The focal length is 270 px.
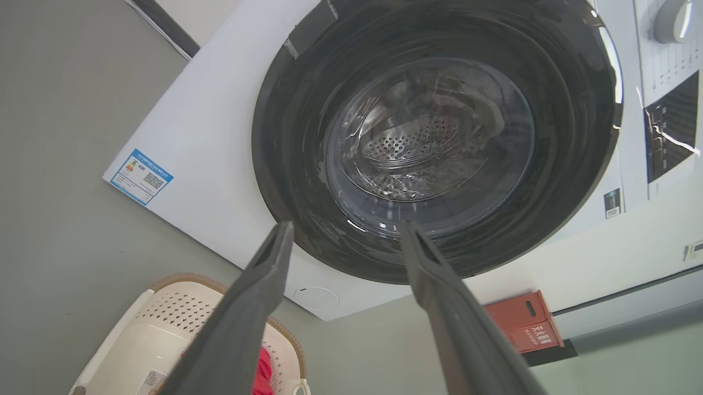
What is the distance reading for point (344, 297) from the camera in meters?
0.641

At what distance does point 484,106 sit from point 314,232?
322mm

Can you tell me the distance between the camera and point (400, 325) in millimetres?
1006

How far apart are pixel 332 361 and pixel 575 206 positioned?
2.098 ft

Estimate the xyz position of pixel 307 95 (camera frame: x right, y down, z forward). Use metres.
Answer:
(-0.049, -0.115, 0.319)

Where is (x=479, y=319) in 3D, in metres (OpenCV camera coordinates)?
(0.031, 0.031, 0.062)

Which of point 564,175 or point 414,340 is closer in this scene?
point 564,175

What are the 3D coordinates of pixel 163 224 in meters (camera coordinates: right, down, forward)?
(-0.360, 0.065, 0.509)

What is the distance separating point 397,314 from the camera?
3.383 feet

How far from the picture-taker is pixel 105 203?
448mm

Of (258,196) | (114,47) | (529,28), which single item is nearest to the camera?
(529,28)

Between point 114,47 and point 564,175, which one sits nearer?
point 564,175

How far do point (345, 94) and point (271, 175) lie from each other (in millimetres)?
157

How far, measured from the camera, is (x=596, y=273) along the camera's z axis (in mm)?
1176

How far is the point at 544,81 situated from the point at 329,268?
0.473 m

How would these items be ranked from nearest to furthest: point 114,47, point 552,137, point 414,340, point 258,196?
point 552,137, point 258,196, point 114,47, point 414,340

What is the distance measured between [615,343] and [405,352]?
166.3 centimetres

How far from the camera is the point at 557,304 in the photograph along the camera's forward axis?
4.418 feet

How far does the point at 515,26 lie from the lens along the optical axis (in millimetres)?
263

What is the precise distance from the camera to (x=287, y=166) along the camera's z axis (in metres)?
0.382

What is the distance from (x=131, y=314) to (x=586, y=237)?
1392mm

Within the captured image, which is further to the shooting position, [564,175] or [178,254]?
[178,254]

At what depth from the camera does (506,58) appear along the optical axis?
290 mm
